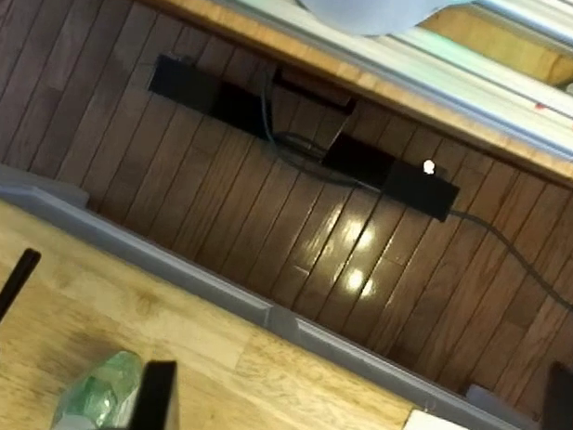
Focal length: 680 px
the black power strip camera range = 127 cm
